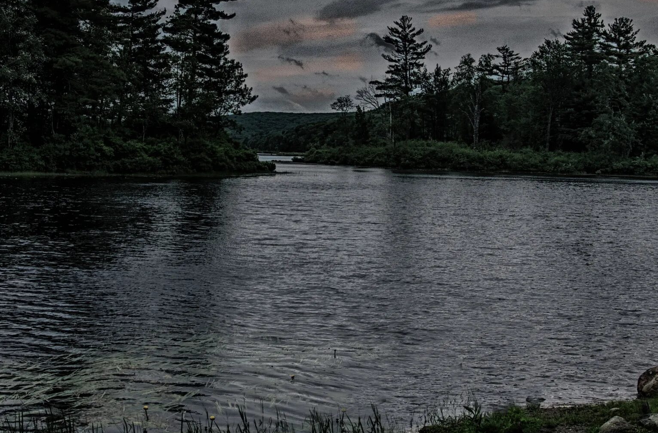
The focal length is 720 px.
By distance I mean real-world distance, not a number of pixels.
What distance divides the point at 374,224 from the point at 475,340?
28.6 meters

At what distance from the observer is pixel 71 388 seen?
14.7 metres

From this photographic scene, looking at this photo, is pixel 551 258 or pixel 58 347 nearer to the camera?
pixel 58 347

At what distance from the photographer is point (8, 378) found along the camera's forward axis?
49.6ft

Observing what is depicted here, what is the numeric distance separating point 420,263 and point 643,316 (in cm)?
1105

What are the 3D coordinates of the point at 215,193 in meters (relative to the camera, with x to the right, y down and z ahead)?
(-10.83, -2.29, 68.55)

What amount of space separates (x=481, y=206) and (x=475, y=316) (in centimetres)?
4203

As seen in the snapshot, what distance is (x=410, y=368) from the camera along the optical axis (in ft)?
56.6

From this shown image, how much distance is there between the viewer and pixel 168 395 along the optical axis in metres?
14.6

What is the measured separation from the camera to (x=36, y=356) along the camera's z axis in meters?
16.9

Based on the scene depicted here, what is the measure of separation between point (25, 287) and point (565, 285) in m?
19.7

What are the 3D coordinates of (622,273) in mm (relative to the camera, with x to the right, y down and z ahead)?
(12401, 2341, 31522)

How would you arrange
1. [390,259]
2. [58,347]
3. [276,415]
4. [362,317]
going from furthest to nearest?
1. [390,259]
2. [362,317]
3. [58,347]
4. [276,415]

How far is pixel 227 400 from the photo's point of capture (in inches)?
571

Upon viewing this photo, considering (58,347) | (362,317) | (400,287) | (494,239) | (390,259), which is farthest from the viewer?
(494,239)

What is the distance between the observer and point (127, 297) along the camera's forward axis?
934 inches

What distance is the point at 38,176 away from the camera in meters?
73.3

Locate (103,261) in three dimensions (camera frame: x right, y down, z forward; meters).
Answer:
(-9.29, 1.84, 29.80)

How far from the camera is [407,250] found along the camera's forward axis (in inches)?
1458

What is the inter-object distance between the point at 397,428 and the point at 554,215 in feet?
151

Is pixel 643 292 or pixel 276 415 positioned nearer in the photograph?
pixel 276 415

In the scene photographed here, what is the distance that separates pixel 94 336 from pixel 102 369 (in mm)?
3029
